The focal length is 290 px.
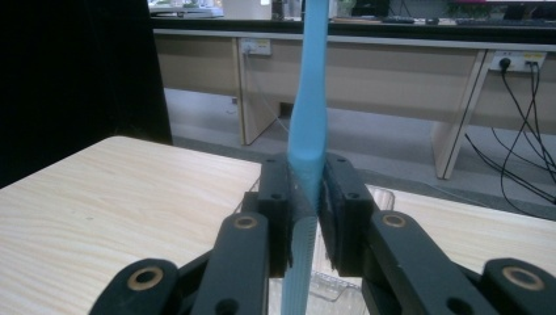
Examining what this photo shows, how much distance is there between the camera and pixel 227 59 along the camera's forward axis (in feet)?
5.184

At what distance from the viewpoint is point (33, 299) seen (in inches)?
10.76

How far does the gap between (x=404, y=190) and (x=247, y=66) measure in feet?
3.490

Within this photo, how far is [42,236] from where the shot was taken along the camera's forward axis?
13.49 inches

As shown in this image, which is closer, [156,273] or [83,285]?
[156,273]

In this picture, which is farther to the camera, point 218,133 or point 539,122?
point 218,133

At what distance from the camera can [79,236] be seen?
342mm

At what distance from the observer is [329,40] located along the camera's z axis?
4.392 ft

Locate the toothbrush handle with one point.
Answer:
(310,118)

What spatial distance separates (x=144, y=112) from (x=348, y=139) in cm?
123.4

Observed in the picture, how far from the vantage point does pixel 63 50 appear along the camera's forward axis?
109.1 cm

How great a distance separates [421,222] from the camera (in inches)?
14.00

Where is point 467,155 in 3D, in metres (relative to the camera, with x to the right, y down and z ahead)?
(1.136, -0.010, 1.694)

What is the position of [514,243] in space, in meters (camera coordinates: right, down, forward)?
(0.272, 0.099, 0.324)

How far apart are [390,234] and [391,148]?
1.858m

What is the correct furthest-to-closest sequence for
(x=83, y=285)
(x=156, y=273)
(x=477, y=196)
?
(x=477, y=196), (x=83, y=285), (x=156, y=273)

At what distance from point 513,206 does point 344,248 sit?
64.89 inches

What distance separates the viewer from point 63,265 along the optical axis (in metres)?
0.306
